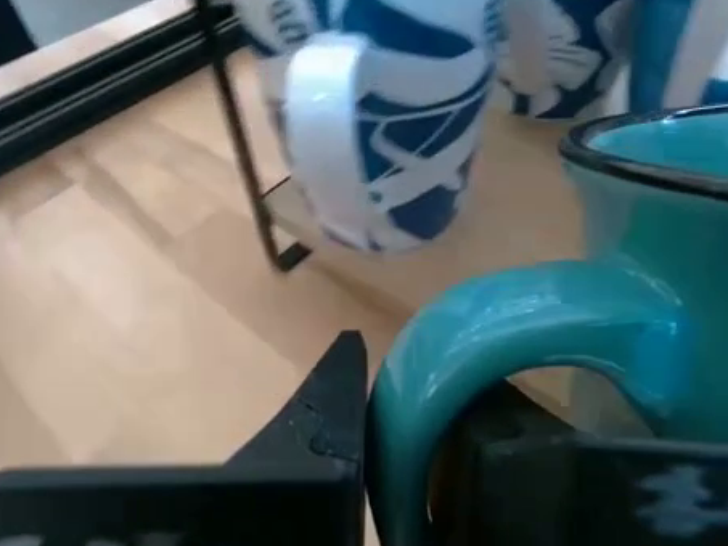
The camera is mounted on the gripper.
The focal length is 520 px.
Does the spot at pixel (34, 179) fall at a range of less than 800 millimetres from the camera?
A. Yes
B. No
A. Yes
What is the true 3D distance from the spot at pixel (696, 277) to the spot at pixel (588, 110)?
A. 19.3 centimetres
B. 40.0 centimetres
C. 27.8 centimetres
A. 19.3 centimetres
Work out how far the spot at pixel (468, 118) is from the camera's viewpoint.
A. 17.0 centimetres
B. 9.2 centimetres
A. 17.0 centimetres
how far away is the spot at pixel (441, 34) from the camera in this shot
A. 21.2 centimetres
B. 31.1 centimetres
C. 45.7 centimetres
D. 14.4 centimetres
D. 14.4 centimetres
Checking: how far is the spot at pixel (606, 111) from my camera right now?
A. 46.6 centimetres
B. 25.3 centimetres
B. 25.3 centimetres
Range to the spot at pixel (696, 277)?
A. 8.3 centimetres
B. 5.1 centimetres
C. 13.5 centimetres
A. 8.3 centimetres
